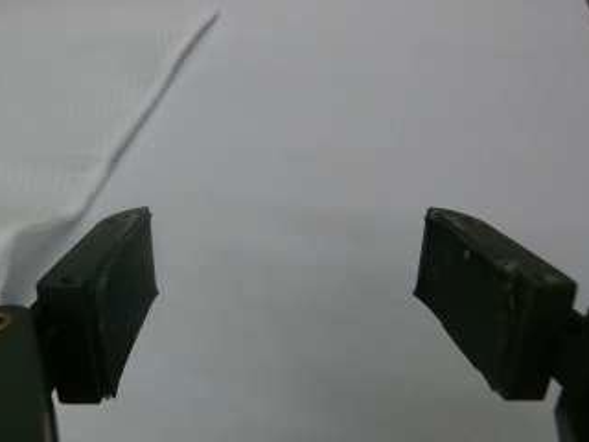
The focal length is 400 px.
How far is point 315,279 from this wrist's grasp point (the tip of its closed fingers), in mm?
54

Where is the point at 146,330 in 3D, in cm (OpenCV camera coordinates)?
(-5.9, 4.4, 15.5)

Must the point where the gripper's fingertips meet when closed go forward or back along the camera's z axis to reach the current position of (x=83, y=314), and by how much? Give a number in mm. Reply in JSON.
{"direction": "back", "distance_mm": 48}

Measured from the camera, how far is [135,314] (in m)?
0.09

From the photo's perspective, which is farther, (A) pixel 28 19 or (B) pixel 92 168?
(A) pixel 28 19

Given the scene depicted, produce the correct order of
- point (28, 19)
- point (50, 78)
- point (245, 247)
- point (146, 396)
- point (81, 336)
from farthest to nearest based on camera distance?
point (28, 19) → point (50, 78) → point (245, 247) → point (146, 396) → point (81, 336)

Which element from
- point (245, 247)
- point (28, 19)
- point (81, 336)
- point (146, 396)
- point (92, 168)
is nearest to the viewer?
point (81, 336)

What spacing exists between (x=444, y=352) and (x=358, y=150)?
0.349 feet

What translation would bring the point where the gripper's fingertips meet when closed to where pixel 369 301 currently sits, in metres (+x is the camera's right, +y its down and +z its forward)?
(0.028, 0.024, 0.042)

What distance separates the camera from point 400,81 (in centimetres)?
23.6

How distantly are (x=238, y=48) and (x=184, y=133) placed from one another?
90 millimetres

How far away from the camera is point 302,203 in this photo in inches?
7.42

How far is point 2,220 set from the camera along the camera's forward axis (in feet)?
0.65

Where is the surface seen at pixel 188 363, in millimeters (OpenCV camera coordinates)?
(-39, 53, 146)

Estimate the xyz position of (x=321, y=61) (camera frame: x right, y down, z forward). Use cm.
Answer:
(1.7, -10.2, 25.7)

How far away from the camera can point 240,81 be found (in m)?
0.26

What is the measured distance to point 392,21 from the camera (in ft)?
0.92

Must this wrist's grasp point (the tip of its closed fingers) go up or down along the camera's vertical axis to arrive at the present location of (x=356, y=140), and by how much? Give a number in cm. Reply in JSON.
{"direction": "up", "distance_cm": 4.8}

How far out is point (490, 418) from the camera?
126mm

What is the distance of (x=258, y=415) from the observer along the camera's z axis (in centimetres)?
13.3

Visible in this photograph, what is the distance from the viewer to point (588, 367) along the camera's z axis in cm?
6.4

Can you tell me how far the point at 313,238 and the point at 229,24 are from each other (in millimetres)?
215

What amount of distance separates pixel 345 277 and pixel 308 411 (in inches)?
2.07

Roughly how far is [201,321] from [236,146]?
0.10m

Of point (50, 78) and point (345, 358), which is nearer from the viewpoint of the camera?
point (345, 358)

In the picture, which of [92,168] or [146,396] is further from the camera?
[92,168]
